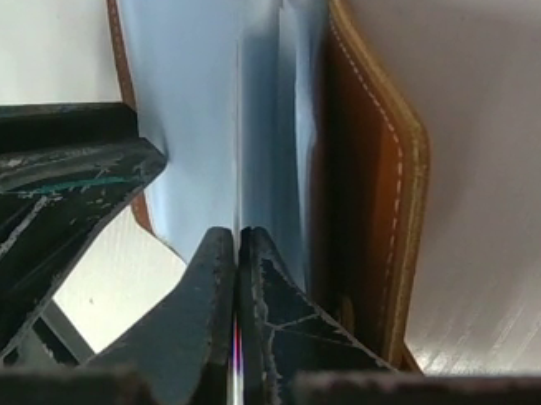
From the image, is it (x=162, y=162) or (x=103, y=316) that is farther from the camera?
(x=103, y=316)

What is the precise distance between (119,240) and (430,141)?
15.6cm

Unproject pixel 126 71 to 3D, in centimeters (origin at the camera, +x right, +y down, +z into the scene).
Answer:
(-4.4, -4.0, 21.5)

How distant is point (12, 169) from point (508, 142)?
0.120m

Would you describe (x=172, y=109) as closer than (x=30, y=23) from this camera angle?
Yes

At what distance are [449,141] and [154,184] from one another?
10.4 centimetres

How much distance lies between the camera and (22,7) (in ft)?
0.862

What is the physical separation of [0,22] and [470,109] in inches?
8.42

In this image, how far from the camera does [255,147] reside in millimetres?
154

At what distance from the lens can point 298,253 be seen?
15.7 cm

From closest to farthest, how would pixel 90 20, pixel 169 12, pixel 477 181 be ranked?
pixel 477 181, pixel 169 12, pixel 90 20

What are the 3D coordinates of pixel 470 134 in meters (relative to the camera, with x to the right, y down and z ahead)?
(0.039, -0.013, 0.140)

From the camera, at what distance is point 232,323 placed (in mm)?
98

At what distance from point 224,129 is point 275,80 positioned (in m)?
0.031

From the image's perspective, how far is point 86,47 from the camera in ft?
0.783

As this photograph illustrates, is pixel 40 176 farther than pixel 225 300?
Yes

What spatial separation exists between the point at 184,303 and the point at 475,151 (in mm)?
70

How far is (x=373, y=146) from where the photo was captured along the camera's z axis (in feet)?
0.473

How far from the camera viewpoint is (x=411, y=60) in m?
0.144

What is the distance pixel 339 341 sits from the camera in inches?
3.51

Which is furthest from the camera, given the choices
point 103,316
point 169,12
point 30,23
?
point 103,316

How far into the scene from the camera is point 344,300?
166 mm

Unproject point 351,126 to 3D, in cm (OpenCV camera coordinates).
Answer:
(1.7, -1.6, 14.9)
